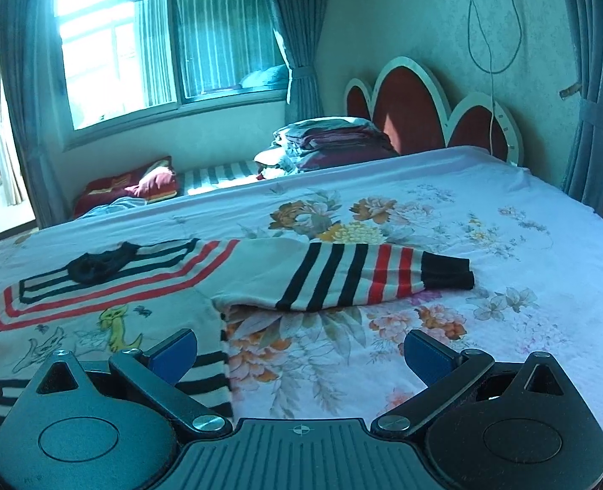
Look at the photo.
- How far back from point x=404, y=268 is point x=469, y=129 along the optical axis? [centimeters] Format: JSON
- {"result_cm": 65.2}
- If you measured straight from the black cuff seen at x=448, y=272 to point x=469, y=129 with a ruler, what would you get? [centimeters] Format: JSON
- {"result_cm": 97.1}
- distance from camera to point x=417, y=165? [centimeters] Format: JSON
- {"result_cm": 79.5}
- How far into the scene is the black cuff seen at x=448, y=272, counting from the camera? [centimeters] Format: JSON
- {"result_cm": 41.9}
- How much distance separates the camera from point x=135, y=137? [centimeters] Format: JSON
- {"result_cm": 183.1}
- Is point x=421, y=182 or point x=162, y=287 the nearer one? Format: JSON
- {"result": "point x=162, y=287"}
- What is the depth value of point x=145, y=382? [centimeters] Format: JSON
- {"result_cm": 6.8}
